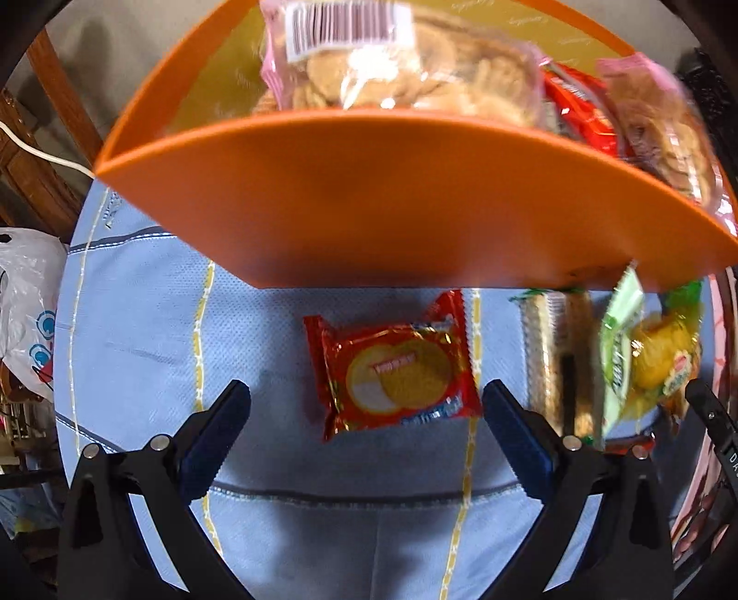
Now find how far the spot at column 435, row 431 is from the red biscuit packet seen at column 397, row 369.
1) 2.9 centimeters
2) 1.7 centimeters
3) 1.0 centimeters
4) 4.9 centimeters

4

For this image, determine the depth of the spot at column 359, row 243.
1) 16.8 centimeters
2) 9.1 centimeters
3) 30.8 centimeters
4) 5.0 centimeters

2

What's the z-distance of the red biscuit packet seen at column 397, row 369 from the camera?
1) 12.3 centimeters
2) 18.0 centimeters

1

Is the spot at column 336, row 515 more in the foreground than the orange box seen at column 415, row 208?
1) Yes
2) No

2

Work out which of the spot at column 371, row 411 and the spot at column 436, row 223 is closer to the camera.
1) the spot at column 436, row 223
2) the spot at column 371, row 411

1

